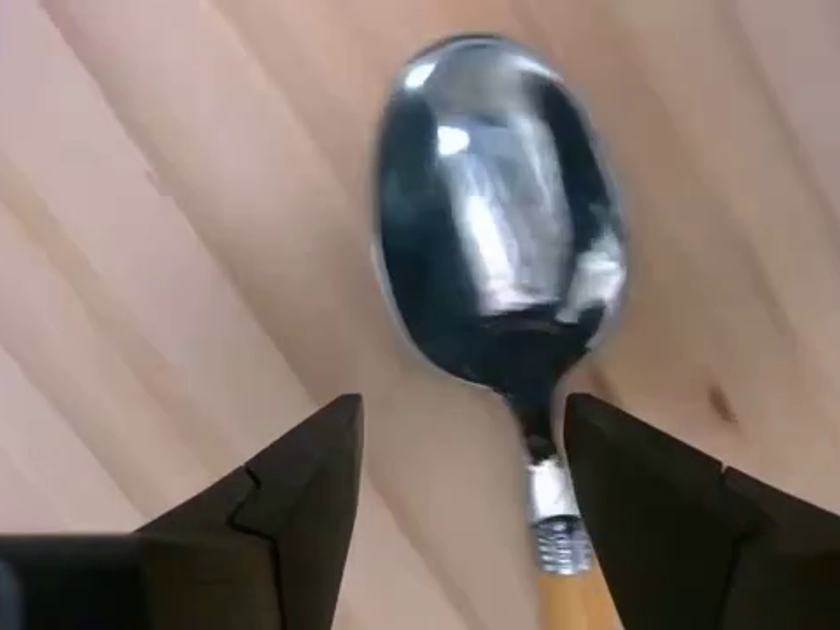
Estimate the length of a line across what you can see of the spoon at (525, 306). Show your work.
Physical span ≈ 4.0 cm
Endpoints: (392, 306), (618, 306)
Span in pixels = 618 - 392 = 226 px
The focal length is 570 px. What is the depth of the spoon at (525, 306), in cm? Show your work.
Distance = focal length × physical span / span in pixels = 570 × 4.0 / 226 = 10.1 cm
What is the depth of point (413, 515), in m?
0.122
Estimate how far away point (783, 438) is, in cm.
11.2
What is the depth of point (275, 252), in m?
0.110
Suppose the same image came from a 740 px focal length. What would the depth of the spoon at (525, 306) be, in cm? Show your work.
Distance = focal length × physical span / span in pixels = 740 × 4.0 / 226 = 13.1 cm
